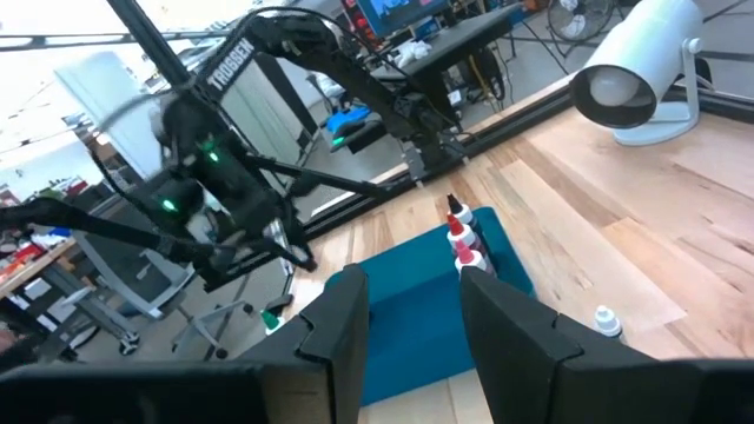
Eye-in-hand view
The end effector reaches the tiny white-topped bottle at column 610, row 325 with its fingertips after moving 18.1 centimeters to the right, 14.0 centimeters down and 16.6 centimeters forward.
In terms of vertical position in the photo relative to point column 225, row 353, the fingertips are further up.
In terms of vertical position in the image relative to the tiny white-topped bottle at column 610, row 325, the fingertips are further up.
